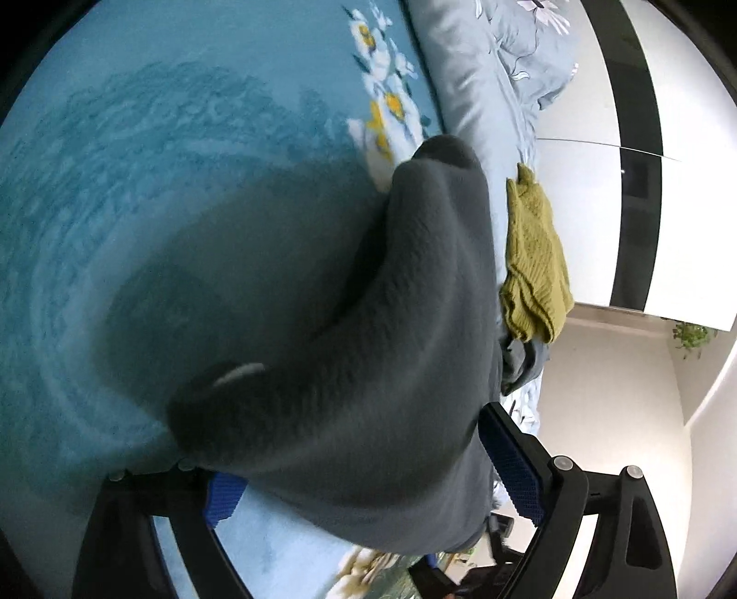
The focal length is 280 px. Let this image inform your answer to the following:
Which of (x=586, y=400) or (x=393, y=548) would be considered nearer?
(x=393, y=548)

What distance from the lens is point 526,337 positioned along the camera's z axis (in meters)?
0.340

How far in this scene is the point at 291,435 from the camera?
67mm

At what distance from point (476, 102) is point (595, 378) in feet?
10.029

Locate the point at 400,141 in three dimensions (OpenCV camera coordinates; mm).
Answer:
(21, -129, 172)

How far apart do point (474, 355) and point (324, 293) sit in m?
0.071

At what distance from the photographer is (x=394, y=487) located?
0.306 feet

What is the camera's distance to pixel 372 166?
0.150 meters

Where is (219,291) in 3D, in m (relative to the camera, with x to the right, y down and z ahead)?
(-0.052, -0.010, 0.086)

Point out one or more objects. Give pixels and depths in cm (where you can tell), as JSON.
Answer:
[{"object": "dark grey fleece garment", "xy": [369, 369], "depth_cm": 7.6}, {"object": "olive knitted garment", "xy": [535, 263], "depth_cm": 32.5}, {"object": "floral bed blanket", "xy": [138, 184]}]

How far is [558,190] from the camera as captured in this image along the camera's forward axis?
1.179m

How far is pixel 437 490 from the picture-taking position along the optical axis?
0.102 metres

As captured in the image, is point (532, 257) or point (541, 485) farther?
point (532, 257)

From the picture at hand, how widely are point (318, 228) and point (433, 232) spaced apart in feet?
0.183

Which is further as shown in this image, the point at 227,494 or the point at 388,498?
the point at 388,498

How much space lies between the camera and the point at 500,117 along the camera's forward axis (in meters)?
0.255

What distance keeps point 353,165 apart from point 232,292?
0.313 feet

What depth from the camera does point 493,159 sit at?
243mm
